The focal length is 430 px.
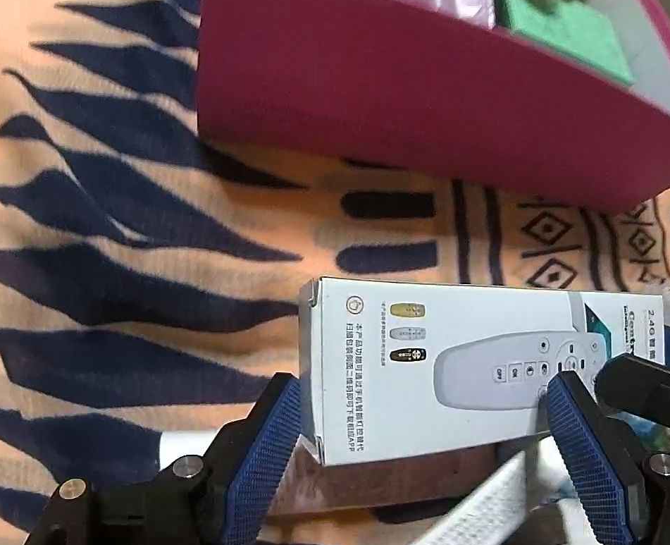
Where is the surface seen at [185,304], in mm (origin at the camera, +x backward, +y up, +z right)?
(-164, -12, -59)

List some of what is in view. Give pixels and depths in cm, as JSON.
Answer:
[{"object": "orange patterned blanket", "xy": [109, 194], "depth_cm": 18.6}, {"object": "white remote-control box", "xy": [461, 370], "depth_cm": 10.6}, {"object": "open pink storage box", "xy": [426, 109], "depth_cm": 18.4}]

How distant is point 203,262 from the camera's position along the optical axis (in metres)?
0.170

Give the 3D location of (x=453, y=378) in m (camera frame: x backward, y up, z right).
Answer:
(-0.105, -0.027, 0.029)

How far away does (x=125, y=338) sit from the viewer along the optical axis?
0.549 feet

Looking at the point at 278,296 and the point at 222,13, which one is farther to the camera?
the point at 278,296

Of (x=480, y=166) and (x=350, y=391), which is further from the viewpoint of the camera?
(x=480, y=166)

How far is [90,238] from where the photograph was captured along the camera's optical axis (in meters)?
0.148

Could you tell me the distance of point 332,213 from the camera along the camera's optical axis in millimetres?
215

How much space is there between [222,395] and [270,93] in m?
0.130

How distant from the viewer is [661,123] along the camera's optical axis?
0.164 metres

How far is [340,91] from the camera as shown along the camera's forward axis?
0.576 feet

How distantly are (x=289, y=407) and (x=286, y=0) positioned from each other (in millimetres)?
129

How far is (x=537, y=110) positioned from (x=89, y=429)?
9.57 inches

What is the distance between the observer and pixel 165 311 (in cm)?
16.3

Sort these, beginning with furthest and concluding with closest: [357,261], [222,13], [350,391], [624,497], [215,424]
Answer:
[357,261] > [215,424] > [222,13] > [350,391] > [624,497]

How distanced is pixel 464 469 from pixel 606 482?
8.9 centimetres

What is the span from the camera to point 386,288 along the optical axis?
4.08 inches
